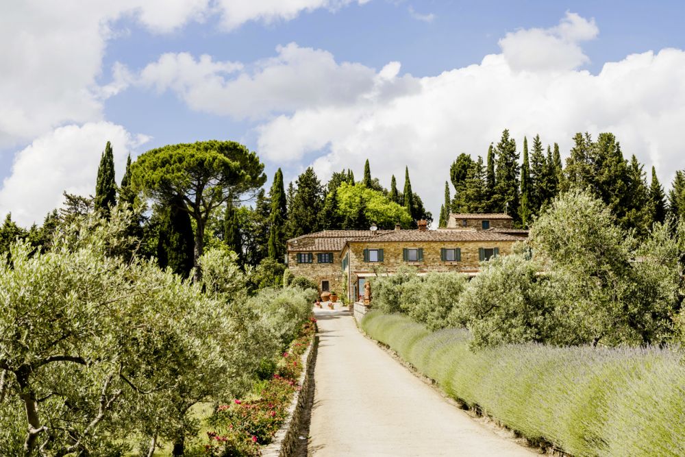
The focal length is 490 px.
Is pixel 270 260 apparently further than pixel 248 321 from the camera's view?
Yes

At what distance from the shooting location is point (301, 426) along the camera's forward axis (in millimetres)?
10750

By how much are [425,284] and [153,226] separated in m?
29.6

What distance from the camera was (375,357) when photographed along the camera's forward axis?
776 inches

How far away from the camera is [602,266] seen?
11.3m

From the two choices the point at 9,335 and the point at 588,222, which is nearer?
the point at 9,335

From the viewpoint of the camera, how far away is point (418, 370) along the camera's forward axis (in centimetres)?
1664

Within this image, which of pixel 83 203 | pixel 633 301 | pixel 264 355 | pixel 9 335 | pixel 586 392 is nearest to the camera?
pixel 9 335

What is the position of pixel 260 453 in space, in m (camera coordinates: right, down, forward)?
(-1.28, 3.51, 7.62)

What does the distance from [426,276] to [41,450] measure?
21672mm

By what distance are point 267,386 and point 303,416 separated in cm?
126

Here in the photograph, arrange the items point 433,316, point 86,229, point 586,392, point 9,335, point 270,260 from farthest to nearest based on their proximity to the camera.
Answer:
point 270,260 → point 433,316 → point 586,392 → point 86,229 → point 9,335

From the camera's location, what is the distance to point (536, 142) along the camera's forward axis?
63.8m

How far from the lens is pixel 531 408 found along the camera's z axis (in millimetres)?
8203

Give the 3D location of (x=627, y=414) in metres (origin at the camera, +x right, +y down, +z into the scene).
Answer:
(3.36, 2.20, 5.76)

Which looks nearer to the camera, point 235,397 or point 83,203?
point 235,397

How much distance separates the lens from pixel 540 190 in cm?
6175

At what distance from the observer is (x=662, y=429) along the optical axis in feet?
16.8

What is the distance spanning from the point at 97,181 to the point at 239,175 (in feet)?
39.3

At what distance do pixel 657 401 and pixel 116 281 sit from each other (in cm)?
591

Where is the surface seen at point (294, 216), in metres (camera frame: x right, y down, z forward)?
(-6.20, -1.52, 63.62)

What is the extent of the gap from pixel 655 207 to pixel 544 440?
165ft

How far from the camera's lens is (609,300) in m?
11.2
